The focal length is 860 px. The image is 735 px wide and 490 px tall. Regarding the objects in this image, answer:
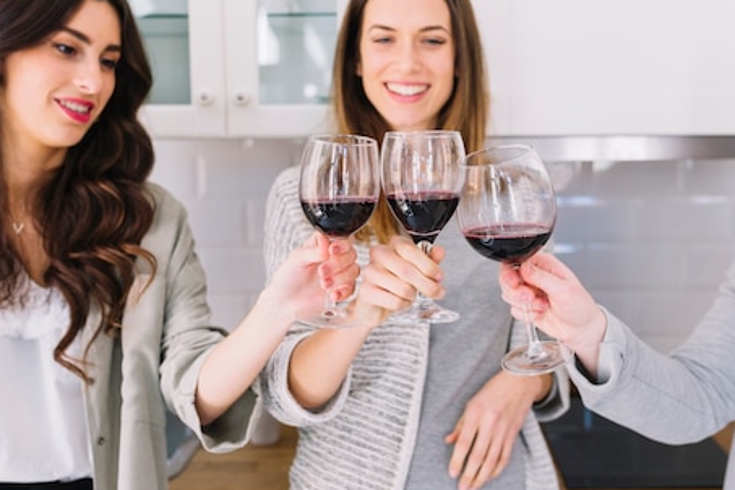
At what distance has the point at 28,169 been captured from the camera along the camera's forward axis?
139 cm

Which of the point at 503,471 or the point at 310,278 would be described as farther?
the point at 503,471

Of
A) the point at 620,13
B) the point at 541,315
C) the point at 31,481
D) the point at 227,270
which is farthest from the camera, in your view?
the point at 227,270

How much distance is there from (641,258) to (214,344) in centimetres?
116

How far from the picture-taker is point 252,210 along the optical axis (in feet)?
6.68

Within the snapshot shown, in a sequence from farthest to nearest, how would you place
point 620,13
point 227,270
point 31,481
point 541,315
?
point 227,270
point 620,13
point 31,481
point 541,315

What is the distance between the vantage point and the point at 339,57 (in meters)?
1.41

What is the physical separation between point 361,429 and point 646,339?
1008mm

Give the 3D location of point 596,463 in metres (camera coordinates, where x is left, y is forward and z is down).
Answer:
(-0.43, 1.61, 0.41)

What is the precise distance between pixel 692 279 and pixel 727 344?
2.61 feet

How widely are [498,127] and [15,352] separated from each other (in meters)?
0.89

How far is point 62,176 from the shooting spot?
140cm

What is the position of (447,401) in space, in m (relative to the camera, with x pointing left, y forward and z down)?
(-0.12, 1.32, 0.24)

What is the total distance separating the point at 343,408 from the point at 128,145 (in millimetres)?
559

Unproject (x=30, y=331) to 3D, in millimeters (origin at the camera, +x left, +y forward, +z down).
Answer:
(486, 1278, 124)

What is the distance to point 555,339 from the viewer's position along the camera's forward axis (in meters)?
1.22

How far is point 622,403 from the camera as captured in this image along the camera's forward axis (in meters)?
1.13

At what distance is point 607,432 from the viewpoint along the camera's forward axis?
5.92 feet

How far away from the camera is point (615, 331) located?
110cm

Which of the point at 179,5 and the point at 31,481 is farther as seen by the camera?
the point at 179,5

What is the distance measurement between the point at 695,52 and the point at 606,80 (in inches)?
6.8

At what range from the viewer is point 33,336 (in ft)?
4.20

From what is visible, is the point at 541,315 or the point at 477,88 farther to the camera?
the point at 477,88
